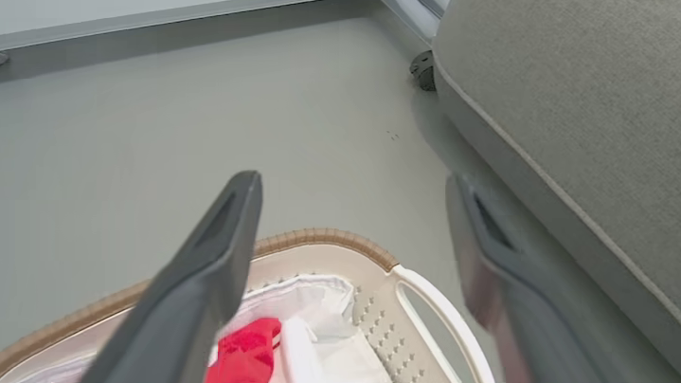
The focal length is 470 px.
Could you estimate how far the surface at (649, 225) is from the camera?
The surface at (649, 225) appears at a camera distance of 394 millimeters.
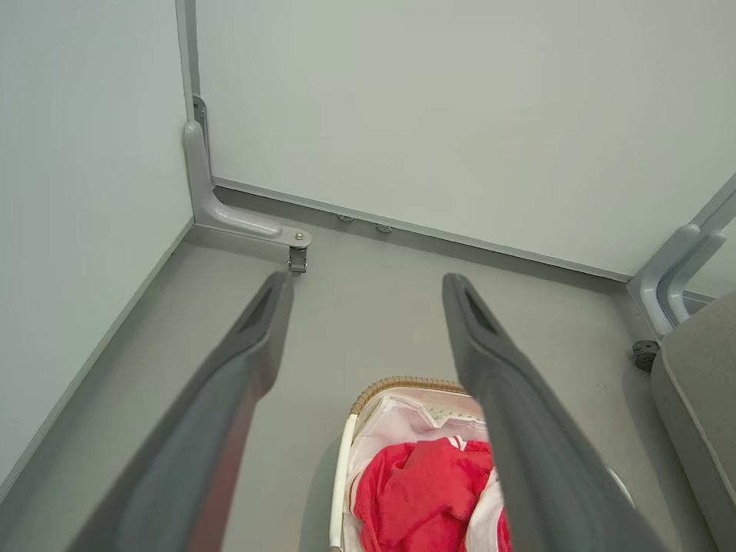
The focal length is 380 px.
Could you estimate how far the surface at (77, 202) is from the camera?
The surface at (77, 202) appears at a camera distance of 356 millimeters.
